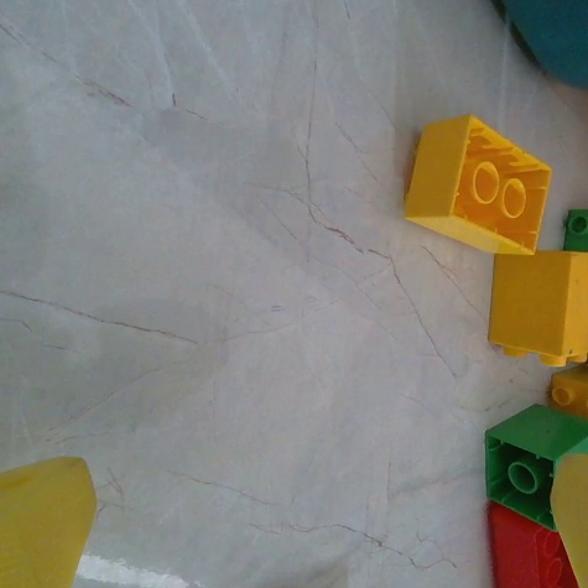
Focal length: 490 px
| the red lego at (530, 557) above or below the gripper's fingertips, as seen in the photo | Below |
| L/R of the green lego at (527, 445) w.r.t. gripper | Right |
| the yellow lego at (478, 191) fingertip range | 10.9 centimeters |
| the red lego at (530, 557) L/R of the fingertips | Right |
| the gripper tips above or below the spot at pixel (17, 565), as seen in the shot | Above |
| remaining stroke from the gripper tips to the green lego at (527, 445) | 7.8 centimeters |
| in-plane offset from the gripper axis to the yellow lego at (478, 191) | Right 5.2 centimeters, up 3.5 centimeters |
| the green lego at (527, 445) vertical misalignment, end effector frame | Down 6.3 centimeters |
